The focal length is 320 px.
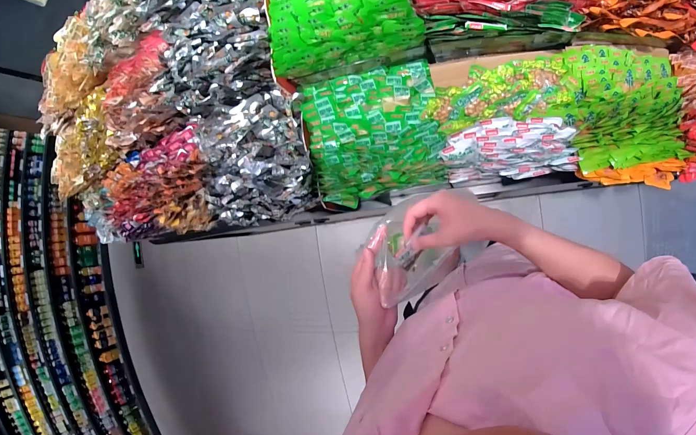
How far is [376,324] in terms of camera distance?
46.0cm

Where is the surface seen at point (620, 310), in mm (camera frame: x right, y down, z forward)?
(215, 76, 180)

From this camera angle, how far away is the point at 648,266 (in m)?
0.24

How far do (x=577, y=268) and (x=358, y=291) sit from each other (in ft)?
1.04

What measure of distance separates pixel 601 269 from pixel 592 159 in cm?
31.8

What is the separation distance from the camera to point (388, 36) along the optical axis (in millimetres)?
509

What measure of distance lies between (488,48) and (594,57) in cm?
24.3

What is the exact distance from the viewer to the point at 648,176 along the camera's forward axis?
491 millimetres

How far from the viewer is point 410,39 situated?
1.656ft

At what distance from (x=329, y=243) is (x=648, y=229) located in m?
1.98

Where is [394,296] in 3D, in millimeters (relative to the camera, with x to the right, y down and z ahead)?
(68, 118, 470)

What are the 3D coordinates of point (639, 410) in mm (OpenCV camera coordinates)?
(166, 119, 103)

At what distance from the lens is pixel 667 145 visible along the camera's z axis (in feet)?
1.41

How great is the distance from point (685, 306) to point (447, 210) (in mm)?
330

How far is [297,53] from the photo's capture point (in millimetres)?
558

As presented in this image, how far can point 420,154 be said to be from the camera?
64.8 centimetres

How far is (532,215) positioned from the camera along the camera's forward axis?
1536 mm

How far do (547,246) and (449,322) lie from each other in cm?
17.6
